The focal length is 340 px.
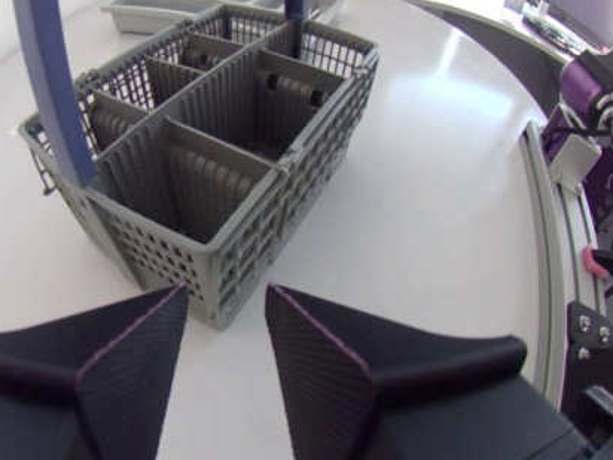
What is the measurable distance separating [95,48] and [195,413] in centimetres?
53.6

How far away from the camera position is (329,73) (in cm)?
21.2

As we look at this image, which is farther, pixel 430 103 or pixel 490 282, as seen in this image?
pixel 430 103

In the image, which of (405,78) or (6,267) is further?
(405,78)

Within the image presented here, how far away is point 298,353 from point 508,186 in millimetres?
377

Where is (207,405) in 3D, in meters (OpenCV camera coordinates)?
(-0.057, 0.112, 0.186)

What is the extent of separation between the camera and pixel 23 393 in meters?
0.029

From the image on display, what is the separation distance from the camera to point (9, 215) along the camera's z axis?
0.226 metres

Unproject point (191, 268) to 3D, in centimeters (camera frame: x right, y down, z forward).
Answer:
(-5.0, 1.7, 14.2)

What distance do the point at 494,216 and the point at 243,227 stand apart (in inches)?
11.49

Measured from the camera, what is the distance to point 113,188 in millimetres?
154

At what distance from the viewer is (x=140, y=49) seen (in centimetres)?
19.9

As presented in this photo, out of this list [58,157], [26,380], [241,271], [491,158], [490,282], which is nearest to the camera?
[26,380]

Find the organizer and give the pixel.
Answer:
(155, 2)

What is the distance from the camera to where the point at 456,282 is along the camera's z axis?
268mm

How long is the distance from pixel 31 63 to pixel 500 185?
42.3 centimetres

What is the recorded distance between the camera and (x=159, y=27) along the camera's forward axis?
41.7 centimetres

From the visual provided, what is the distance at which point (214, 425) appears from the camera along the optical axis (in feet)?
0.591
